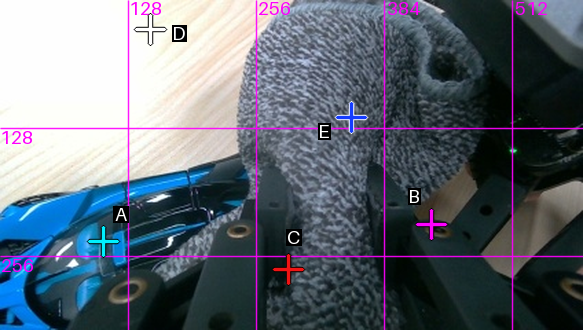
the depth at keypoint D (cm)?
20.8 centimeters
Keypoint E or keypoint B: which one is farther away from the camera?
Keypoint E
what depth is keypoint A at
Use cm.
10.5 centimeters
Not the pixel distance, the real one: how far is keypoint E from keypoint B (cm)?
3.8 centimeters
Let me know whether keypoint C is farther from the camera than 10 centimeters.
No
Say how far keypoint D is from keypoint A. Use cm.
16.4 centimeters
